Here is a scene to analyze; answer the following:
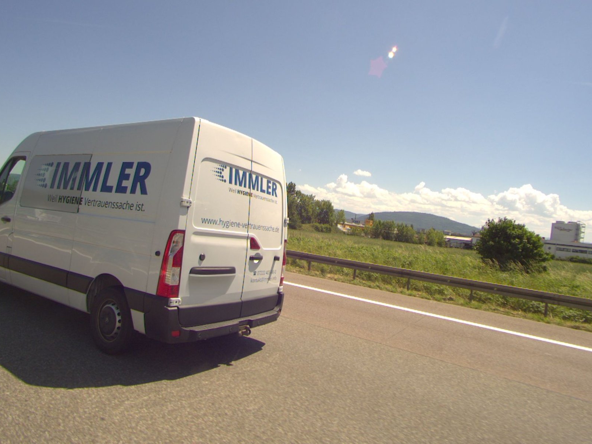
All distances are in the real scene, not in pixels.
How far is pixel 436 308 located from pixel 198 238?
8656 mm

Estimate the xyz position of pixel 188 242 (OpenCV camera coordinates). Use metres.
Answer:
(-0.94, 0.17, 3.18)

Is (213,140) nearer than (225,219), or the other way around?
(225,219)

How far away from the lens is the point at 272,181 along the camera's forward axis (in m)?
3.09

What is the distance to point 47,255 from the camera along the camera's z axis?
4355 mm

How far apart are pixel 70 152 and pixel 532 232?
716 inches

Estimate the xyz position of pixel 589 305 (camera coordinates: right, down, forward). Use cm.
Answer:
(793, 218, 991)

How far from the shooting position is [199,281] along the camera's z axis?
3077 millimetres

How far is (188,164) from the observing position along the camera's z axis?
11.2 feet

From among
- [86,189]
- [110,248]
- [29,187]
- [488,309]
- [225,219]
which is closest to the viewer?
[225,219]

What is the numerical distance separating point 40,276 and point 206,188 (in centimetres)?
276

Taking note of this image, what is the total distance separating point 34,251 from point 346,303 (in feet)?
21.0

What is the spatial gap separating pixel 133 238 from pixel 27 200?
2482 mm

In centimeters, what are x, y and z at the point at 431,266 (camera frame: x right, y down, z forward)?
(579, 182, 1560)

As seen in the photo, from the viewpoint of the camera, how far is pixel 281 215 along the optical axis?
10.5 feet

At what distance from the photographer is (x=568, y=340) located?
7942 mm

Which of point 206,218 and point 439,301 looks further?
point 439,301

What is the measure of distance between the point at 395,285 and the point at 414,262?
1965mm

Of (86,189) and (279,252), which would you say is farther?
(86,189)

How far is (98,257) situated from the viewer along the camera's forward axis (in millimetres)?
3830

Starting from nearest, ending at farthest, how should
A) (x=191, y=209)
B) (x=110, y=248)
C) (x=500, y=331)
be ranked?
(x=191, y=209), (x=110, y=248), (x=500, y=331)

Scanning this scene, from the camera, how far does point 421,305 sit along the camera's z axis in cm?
1024

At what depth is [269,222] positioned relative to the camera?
10.1ft
